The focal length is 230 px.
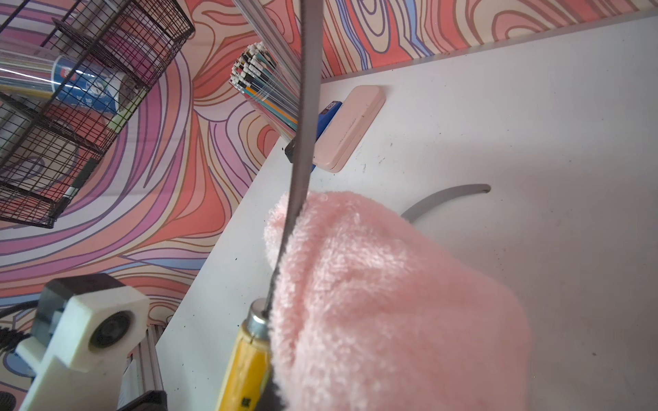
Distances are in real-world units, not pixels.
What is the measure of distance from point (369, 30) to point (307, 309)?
1.754 ft

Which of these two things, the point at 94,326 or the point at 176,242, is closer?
the point at 94,326

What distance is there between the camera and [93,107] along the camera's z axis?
0.331 meters

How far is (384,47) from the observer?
0.464 m

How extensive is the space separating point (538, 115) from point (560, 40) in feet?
0.353

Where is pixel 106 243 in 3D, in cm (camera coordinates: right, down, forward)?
(-44.4, 7.6, 48.4)

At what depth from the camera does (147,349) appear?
0.519m

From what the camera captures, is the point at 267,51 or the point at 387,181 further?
the point at 267,51

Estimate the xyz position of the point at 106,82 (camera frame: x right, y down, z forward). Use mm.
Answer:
(-298, -162, 324)

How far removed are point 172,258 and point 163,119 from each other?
0.305 meters

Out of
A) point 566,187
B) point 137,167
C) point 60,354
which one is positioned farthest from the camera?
point 137,167

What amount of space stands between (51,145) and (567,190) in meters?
0.702

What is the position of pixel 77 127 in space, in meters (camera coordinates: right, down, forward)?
(-0.402, -0.121, 0.385)

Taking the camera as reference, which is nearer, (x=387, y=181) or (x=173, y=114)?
(x=387, y=181)

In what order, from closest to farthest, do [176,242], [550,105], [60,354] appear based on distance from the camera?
[60,354], [550,105], [176,242]

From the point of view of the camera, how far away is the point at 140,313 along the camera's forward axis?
0.464ft

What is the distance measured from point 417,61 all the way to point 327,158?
0.246 m

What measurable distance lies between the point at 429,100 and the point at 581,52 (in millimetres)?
158

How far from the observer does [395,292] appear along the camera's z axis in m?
0.061

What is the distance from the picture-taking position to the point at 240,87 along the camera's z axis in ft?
1.278

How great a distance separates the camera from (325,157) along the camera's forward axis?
0.403 metres

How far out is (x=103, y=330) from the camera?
0.413ft

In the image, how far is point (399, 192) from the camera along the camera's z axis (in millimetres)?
317
